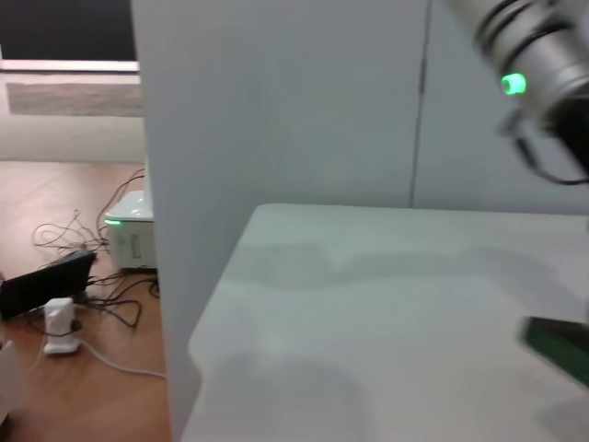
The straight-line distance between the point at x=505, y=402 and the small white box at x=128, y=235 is 2.098 m.
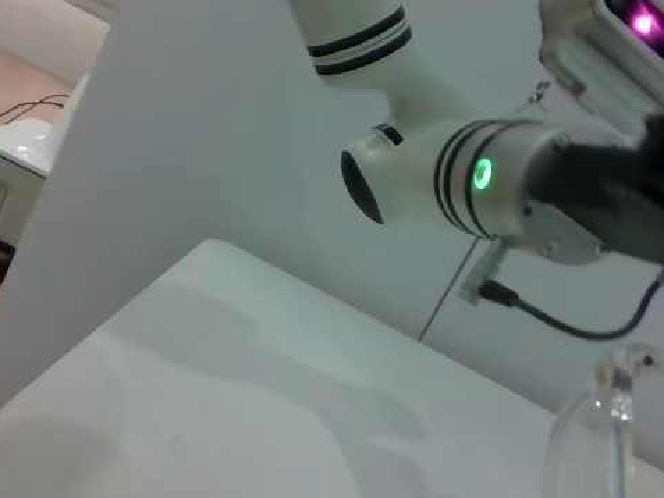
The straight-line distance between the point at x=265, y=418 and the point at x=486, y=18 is 0.401 m.
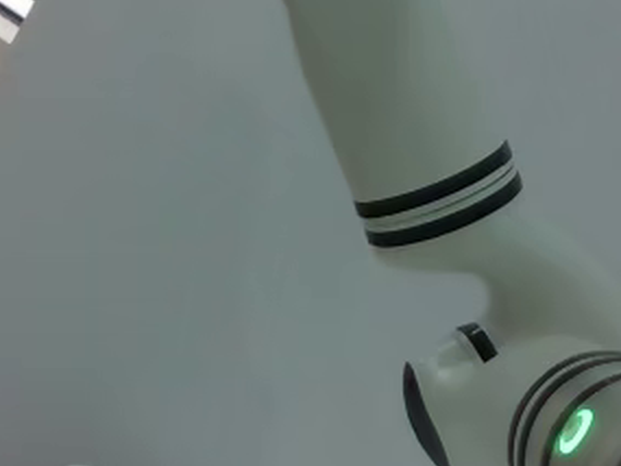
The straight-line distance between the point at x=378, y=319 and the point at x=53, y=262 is 0.199 m.
